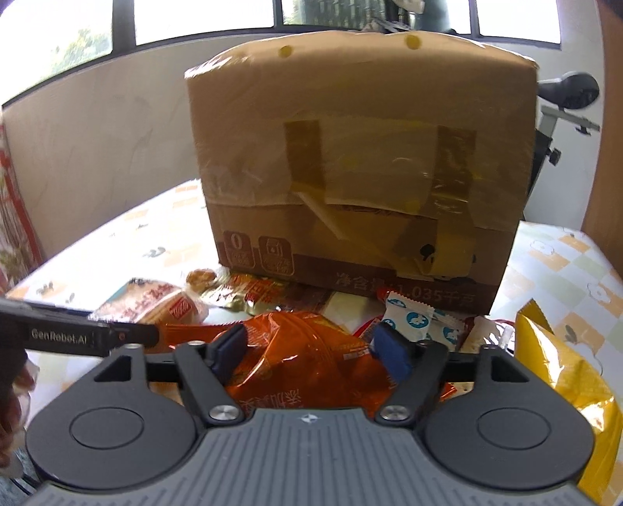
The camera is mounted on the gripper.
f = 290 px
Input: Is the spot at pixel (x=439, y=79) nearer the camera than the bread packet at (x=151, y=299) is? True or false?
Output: true
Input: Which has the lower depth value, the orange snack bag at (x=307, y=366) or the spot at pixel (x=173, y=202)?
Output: orange snack bag at (x=307, y=366)
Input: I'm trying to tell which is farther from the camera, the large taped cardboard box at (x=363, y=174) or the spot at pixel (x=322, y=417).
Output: large taped cardboard box at (x=363, y=174)
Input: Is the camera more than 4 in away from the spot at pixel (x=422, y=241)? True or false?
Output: true
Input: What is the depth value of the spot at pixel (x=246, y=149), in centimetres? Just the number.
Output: 22.6
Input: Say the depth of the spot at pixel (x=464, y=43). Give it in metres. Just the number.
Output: 0.127
